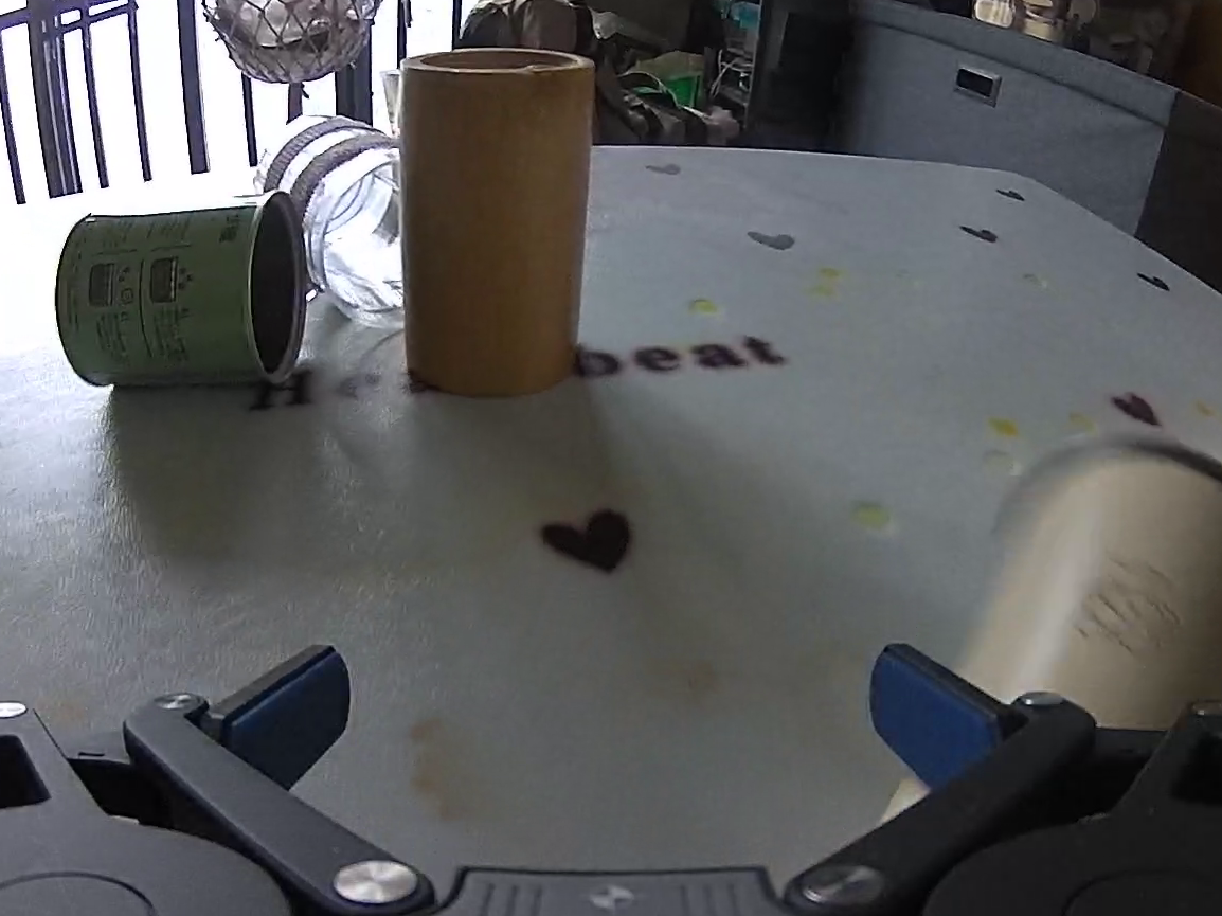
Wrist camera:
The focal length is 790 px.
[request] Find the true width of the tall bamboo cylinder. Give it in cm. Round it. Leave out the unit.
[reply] 6
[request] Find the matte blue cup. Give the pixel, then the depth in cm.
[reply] can't see any matte blue cup
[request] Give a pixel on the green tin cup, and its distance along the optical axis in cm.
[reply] (178,293), 24 cm
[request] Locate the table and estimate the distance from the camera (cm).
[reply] (292,543), 22 cm
